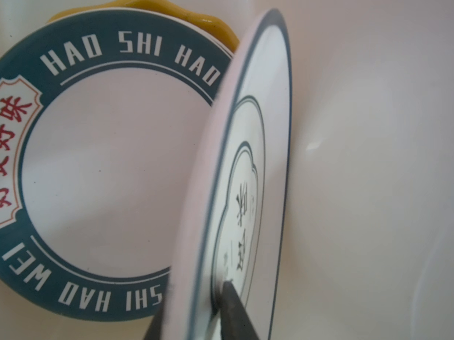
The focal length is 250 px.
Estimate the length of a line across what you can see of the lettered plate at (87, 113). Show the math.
Actual size: about 16.5 cm
Opposite edges: (36, 303), (120, 8)
Size in pixels = sqrt((120 - 36)^2 + (303 - 8)^2) = 307 px
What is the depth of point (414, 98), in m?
0.104
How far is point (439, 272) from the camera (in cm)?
10.0
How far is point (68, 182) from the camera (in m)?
0.160
